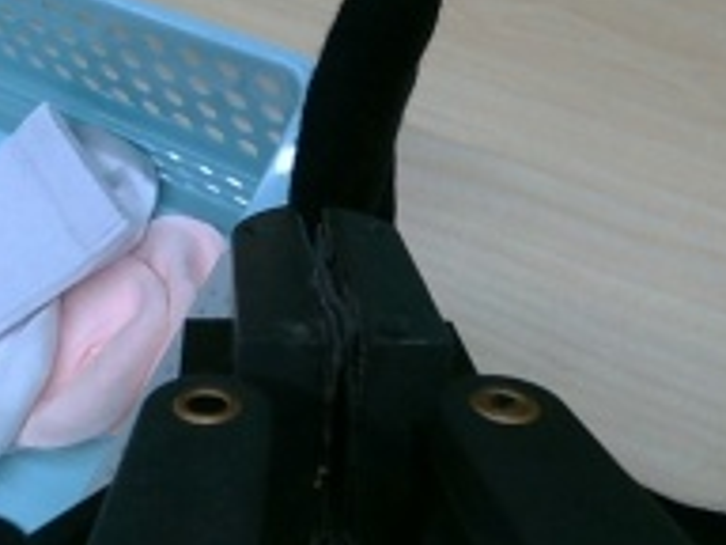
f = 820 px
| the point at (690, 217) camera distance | 31 cm |
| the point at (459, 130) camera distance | 33 cm |
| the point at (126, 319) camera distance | 29 cm |
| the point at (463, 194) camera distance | 32 cm |
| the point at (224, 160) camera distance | 32 cm |
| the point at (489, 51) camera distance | 34 cm |
